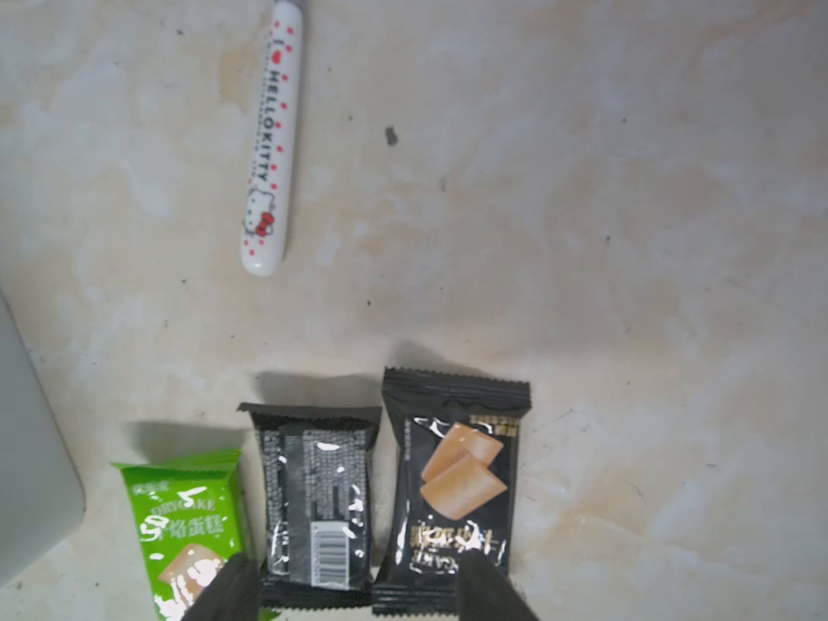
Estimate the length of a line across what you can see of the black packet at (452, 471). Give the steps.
Real size ≈ 8.4 cm
Edge pixels: (446, 613), (457, 375)
Apparent size = √((457 − 446)² + (613 − 375)²) = 238 px
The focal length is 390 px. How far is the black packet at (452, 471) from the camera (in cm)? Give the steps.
Depth = focal length × real size / apparent size = 390 × 8.4 / 238 = 13.8 cm
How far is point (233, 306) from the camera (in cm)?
15.3
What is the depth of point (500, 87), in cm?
13.0
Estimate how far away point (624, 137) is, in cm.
12.6
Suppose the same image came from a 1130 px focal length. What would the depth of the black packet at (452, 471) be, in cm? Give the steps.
Depth = focal length × real size / apparent size = 1130 × 8.4 / 238 = 39.9 cm
